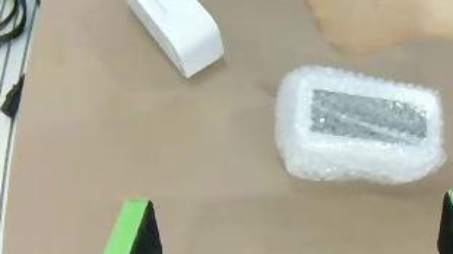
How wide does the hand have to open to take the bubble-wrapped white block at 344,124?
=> I'd estimate 9.4 centimetres.
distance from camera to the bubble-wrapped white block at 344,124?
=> The depth is 45.8 centimetres.
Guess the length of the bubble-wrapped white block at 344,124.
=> About 15.0 centimetres, I think.
